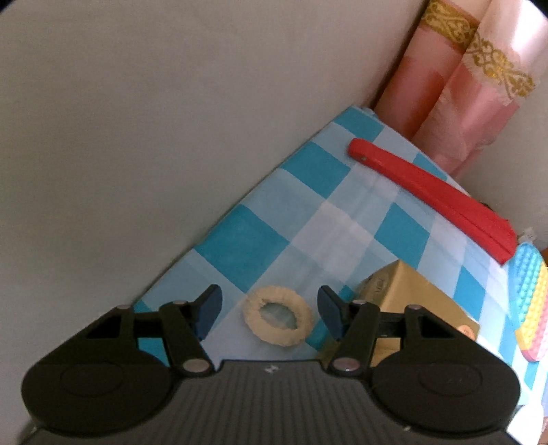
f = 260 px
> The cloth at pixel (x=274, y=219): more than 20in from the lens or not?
No.
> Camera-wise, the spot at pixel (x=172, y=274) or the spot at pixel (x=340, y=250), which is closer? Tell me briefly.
It's the spot at pixel (x=172, y=274).
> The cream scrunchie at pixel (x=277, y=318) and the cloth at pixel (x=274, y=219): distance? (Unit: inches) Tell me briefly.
3.3in
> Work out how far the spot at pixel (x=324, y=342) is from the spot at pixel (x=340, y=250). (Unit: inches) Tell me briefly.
approx 3.1in
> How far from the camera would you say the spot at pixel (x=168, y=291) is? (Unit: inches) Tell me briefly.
6.8in or so.
